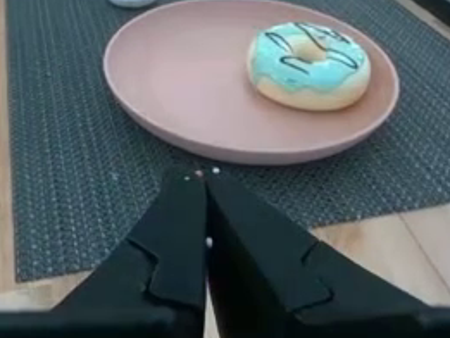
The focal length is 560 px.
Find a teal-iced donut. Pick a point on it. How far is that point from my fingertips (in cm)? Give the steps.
Where the fingertips would meet: pixel (203, 190), depth ≈ 10.9 cm
Teal-iced donut: pixel (309, 64), depth ≈ 36.2 cm
Ahead = object depth − fingertip depth = 36.2 − 10.9 = 25.3 cm
Right of the fingertips ≈ 9.3 cm
Down from the fingertips ≈ -3.8 cm
Distance = √(ahead² + right² + down²) = √(25.3² + 9.3² + (-3.8)²) = 27.2 cm
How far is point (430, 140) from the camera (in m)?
0.355
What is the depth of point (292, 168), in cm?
33.3
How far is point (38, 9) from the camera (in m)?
0.504
